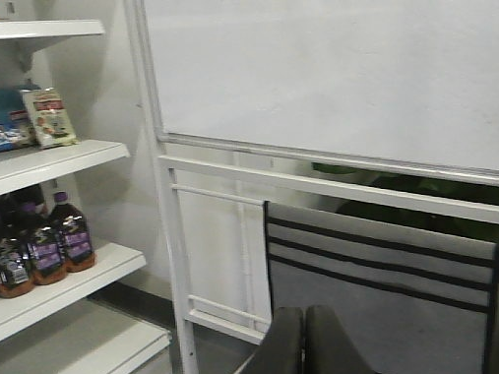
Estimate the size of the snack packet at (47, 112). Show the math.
Physical span ≈ 14.9 cm
Opposite edges: (39, 90), (59, 145)
Apparent span = sqrt((59 - 39)^2 + (145 - 90)^2) = 59 px
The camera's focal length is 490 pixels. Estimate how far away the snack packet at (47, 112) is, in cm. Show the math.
Depth = focal length * physical span / apparent span = 490 * 14.9 / 59 = 123.7 cm
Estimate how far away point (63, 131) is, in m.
1.24
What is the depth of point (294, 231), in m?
0.84
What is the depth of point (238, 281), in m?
1.48
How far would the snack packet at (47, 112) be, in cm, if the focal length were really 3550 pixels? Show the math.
Depth = focal length * physical span / apparent span = 3550 * 14.9 / 59 = 896.5 cm
